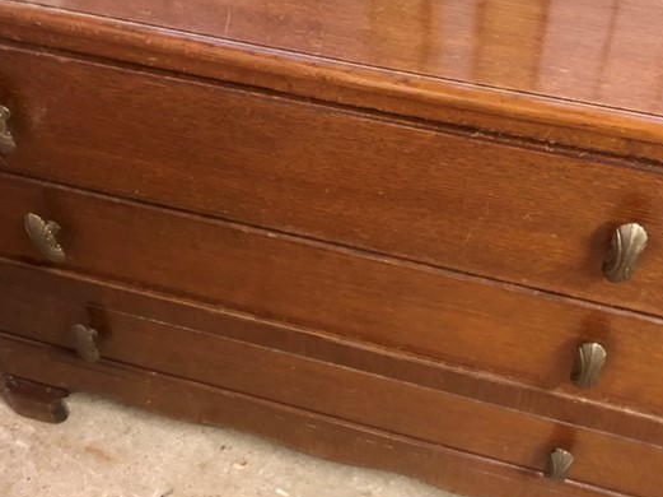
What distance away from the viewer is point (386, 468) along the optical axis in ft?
3.97

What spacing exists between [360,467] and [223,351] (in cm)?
28

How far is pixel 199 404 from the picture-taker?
49.4 inches

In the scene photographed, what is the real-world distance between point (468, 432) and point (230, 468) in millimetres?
411

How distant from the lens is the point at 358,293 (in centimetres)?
96

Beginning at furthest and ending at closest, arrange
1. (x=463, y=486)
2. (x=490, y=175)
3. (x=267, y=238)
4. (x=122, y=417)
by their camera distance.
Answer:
1. (x=122, y=417)
2. (x=463, y=486)
3. (x=267, y=238)
4. (x=490, y=175)

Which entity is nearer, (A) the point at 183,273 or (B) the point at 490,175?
(B) the point at 490,175

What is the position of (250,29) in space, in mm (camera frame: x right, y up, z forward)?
(-68, 183, 779)

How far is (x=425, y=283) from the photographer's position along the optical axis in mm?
913

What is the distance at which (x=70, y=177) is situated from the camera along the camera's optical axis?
96 centimetres

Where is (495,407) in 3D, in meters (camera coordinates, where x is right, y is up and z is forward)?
(0.18, -0.18, 1.04)

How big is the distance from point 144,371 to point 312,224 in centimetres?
45

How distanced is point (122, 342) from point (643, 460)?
64 cm

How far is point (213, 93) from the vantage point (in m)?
0.82

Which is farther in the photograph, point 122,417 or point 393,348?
point 122,417

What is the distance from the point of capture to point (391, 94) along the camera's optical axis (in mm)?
745

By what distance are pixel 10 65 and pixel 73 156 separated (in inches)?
4.4

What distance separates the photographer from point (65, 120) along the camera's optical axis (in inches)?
35.4

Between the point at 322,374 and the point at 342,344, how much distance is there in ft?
0.25

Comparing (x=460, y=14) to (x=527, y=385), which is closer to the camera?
(x=460, y=14)

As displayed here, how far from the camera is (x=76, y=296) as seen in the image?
1145mm

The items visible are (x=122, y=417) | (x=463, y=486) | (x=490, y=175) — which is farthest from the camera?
(x=122, y=417)

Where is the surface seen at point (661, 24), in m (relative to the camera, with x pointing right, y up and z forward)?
(0.27, 0.19, 0.76)
